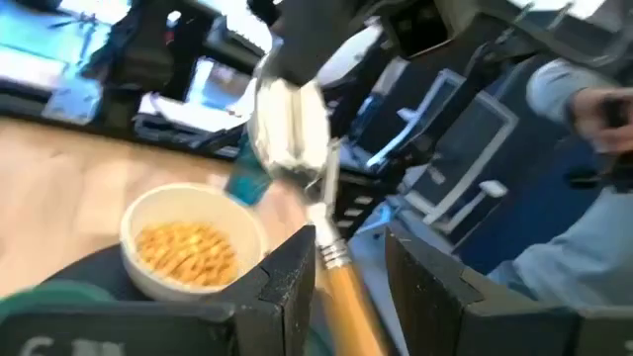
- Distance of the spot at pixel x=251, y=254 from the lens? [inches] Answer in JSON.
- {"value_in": 15}
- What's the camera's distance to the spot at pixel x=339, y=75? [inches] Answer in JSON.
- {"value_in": 23}
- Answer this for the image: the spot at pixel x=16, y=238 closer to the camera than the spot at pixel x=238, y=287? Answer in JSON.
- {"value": false}
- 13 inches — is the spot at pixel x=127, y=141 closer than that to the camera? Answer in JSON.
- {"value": false}
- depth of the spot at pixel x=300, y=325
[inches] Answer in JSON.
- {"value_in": 3}
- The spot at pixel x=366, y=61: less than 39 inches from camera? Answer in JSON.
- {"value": true}
